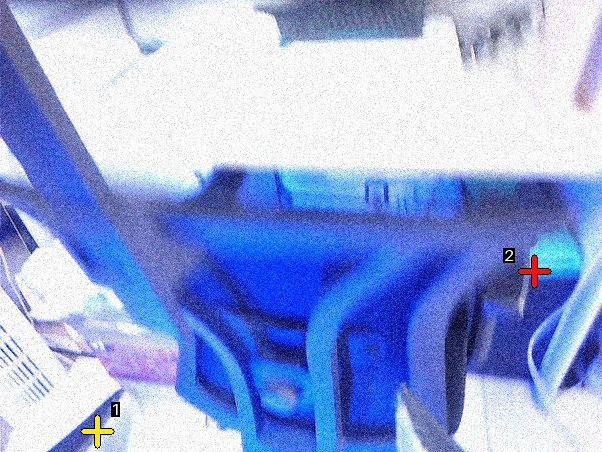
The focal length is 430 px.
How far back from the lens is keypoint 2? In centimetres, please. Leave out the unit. 86
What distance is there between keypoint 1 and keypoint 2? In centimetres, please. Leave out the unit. 93
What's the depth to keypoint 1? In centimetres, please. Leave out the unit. 8
